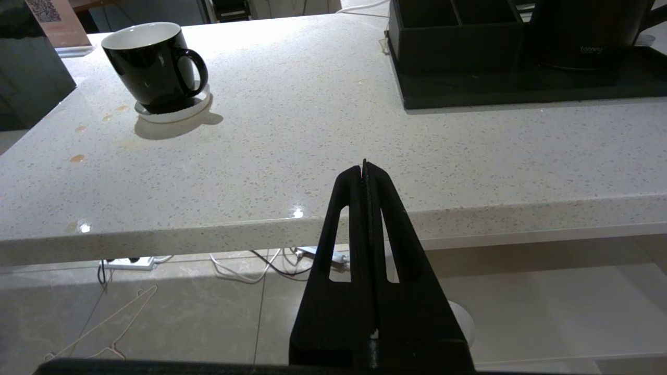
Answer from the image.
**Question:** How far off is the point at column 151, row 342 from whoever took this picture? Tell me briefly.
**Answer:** Estimated at 109.5 centimetres.

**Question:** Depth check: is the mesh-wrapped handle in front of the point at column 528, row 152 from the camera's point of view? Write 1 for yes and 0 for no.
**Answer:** This photo doesn't show any mesh-wrapped handle.

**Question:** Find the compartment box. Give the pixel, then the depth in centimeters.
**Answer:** column 453, row 32, 43.5 centimetres

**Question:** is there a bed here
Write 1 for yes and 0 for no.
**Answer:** 0

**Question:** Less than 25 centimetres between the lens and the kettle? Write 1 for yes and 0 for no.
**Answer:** 0

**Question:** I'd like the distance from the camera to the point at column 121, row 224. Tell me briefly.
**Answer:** It's about 29.1 centimetres away.

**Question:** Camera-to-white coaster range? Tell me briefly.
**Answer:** 40.6 centimetres, roughly.

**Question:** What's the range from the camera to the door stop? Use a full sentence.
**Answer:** I'd need a view that shows the door stop, and this one doesn't.

